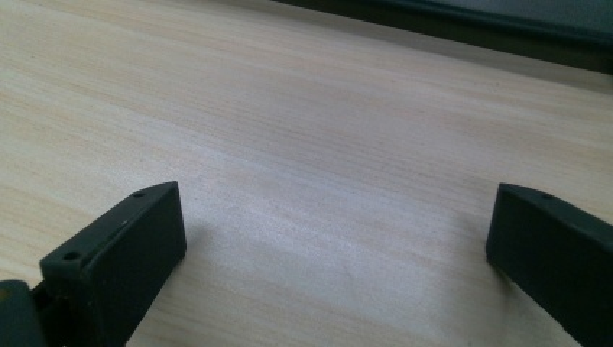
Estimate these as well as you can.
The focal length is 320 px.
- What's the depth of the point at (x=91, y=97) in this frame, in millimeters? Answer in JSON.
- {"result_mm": 126}
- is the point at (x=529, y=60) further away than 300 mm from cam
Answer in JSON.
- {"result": false}
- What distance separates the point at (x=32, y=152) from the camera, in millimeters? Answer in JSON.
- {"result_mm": 115}
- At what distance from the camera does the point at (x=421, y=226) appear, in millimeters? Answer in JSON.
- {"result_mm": 101}
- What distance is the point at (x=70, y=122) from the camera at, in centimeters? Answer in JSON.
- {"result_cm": 12.1}
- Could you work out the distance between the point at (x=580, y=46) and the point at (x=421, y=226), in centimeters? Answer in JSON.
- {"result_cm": 9.6}
